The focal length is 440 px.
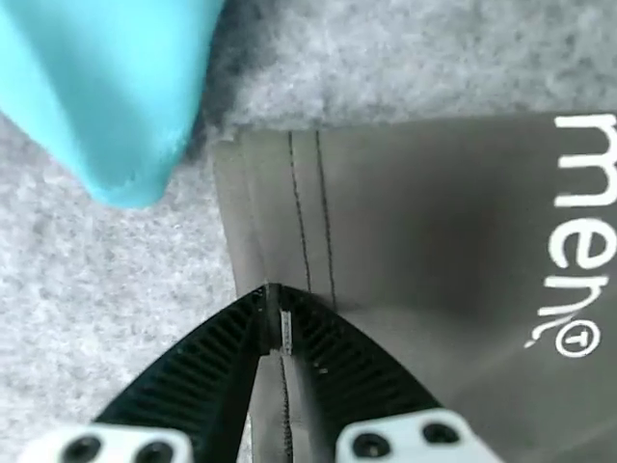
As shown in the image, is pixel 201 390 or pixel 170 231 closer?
pixel 201 390

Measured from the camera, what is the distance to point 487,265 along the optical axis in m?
0.117

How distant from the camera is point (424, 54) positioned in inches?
4.33

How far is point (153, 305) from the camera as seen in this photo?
0.139 m

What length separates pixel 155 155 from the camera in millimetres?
99

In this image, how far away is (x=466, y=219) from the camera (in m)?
0.113

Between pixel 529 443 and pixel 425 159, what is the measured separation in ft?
0.304

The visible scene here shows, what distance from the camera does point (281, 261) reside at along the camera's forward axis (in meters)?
0.120

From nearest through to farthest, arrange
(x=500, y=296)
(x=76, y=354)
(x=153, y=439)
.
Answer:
(x=153, y=439)
(x=500, y=296)
(x=76, y=354)

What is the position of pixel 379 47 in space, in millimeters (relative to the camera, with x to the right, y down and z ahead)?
(20, -43, 108)

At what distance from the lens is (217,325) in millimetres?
107

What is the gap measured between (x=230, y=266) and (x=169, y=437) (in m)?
0.064

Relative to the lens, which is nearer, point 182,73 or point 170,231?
point 182,73

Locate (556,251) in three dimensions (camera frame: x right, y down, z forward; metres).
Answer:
(0.068, 0.007, 0.115)

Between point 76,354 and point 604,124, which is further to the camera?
point 76,354

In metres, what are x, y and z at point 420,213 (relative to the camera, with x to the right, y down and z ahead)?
(0.032, -0.003, 0.114)

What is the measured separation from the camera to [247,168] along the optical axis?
11.2cm

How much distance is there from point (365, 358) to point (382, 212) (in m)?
0.038

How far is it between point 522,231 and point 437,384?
0.050 m

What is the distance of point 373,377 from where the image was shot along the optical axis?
9.0 cm

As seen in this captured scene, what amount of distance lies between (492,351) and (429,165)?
0.057 metres

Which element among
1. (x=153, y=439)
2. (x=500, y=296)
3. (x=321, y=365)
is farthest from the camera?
(x=500, y=296)

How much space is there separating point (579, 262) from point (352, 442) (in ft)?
0.270
